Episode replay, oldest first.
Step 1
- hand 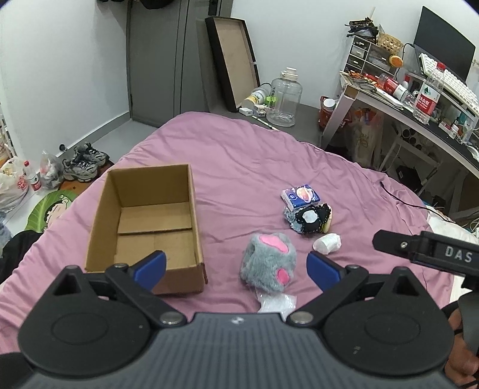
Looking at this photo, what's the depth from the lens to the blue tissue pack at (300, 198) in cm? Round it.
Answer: approx. 47 centimeters
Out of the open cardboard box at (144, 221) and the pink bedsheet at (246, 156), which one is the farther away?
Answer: the pink bedsheet
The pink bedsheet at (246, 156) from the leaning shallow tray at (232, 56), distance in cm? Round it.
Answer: approx. 57 centimeters
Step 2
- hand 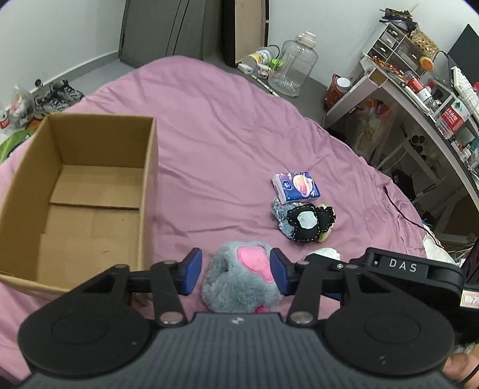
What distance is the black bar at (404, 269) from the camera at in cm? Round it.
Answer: approx. 11 centimeters
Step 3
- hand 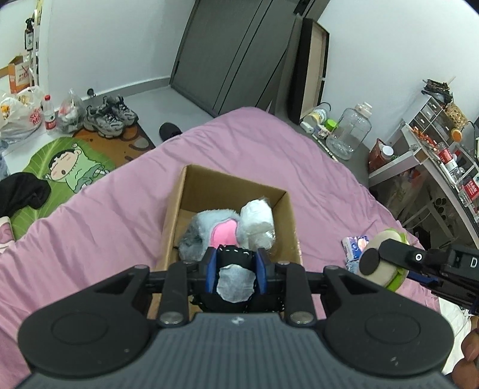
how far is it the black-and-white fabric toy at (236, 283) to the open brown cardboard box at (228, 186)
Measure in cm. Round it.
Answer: approx. 20 centimeters
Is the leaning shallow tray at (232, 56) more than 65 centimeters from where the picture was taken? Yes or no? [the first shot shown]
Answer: yes
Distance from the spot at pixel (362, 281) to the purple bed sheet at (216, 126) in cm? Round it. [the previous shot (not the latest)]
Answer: approx. 38 centimeters
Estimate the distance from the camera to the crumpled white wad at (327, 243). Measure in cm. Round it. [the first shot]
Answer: approx. 36 centimeters
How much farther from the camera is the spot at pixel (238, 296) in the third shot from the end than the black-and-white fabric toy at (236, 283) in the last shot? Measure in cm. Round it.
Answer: 19 centimeters
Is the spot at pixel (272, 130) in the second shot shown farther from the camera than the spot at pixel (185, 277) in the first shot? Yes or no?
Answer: yes
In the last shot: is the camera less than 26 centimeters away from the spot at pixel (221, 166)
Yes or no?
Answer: no
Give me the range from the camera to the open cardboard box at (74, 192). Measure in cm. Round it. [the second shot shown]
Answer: approx. 24 centimeters
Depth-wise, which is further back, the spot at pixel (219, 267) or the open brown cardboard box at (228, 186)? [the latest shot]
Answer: the open brown cardboard box at (228, 186)
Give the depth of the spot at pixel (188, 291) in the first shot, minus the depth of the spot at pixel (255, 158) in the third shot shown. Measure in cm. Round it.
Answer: -20 centimeters
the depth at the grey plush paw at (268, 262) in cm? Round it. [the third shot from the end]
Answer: approx. 29 centimeters
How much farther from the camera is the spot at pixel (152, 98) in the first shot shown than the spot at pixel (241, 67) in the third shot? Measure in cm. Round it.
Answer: 27 centimeters
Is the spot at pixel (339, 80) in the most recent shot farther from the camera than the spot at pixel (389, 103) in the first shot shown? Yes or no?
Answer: yes
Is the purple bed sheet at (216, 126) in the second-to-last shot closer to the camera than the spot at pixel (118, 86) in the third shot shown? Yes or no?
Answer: yes
